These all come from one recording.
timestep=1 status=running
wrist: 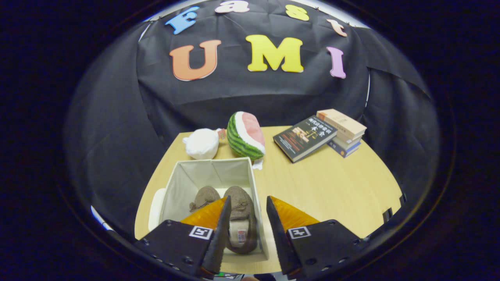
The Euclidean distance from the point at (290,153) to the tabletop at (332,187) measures 23 centimetres.
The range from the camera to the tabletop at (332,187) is 35 centimetres.
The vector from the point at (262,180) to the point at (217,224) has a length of 36 centimetres.
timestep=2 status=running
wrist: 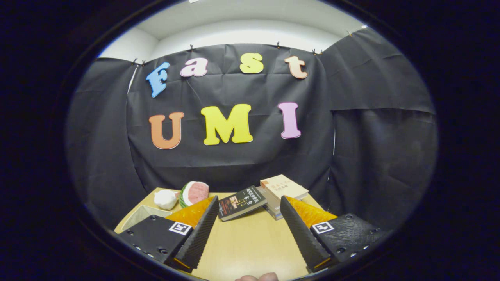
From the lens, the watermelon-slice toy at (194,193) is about 57 centimetres away.
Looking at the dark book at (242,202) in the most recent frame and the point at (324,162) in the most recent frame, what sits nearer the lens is the dark book at (242,202) in the most recent frame.
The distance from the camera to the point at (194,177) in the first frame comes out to 32 centimetres.
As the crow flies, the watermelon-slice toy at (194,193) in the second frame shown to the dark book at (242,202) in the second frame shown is 27 centimetres.
